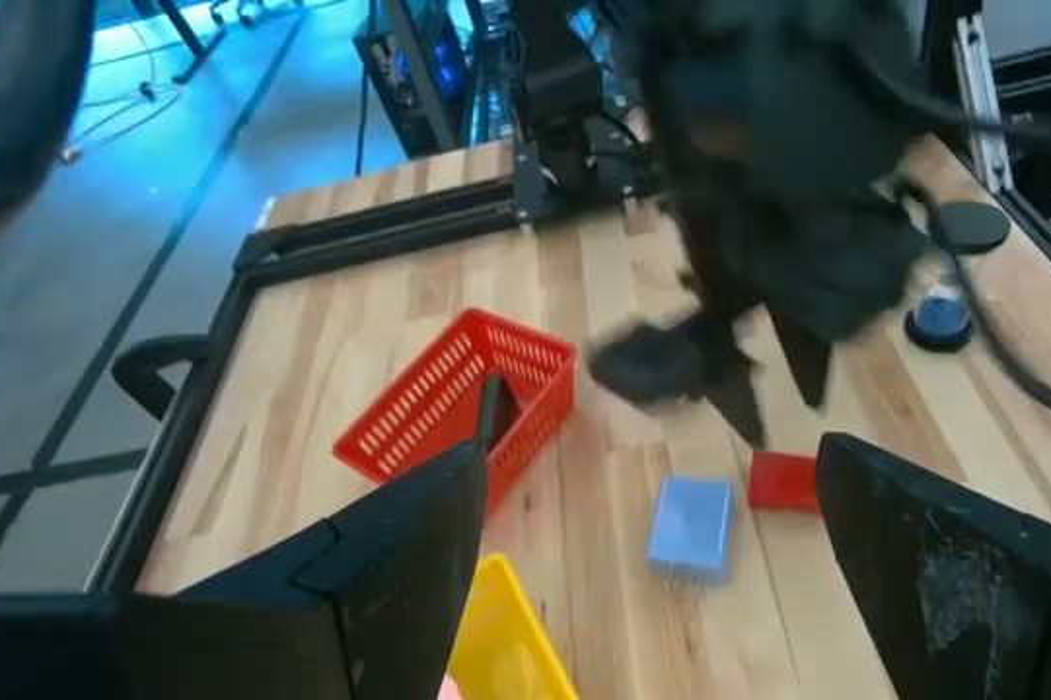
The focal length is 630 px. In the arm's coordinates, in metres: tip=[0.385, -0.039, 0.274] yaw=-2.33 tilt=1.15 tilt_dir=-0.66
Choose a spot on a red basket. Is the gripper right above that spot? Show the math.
Red basket: at (417, 419)
Going straight down, the gripper lands: below the picture
Offset right in the picture ~ -0.209 m
Offset up in the picture ~ 0.241 m
Picture right, in the arm's axes = (cos(yaw), sin(yaw)) = (cos(-2.33), sin(-2.33)) = (-0.688, -0.725)
Picture up, in the arm's axes = (-sin(yaw), cos(yaw)) = (0.725, -0.688)
Move = offset right * picture right + offset up * picture up = -0.209 * (-0.688, -0.725) + 0.241 * (0.725, -0.688) = (0.319, -0.014) m
Goal = tip + move = (0.385, -0.039) + (0.319, -0.014) = (0.704, -0.053) m
Length of the move = sqrt(0.319**2 + (-0.014)**2) = 0.319 m
Lined up (within 0.02 m)? 0.319 >= 0.02, so no
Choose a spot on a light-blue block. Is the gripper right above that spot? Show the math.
Light-blue block: at (695, 498)
Going straight down, the gripper lands: below the picture
Offset right in the picture ~ -0.009 m
Offset up in the picture ~ 0.147 m
Picture right, in the arm's axes = (cos(yaw), sin(yaw)) = (cos(-2.33), sin(-2.33)) = (-0.688, -0.725)
Picture up, in the arm's axes = (-sin(yaw), cos(yaw)) = (0.725, -0.688)
Move = offset right * picture right + offset up * picture up = -0.009 * (-0.688, -0.725) + 0.147 * (0.725, -0.688) = (0.113, -0.095) m
Goal = tip + move = (0.385, -0.039) + (0.113, -0.095) = (0.498, -0.134) m
Length of the move = sqrt(0.113**2 + (-0.095)**2) = 0.148 m
Lined up (within 0.02 m)? 0.148 >= 0.02, so no
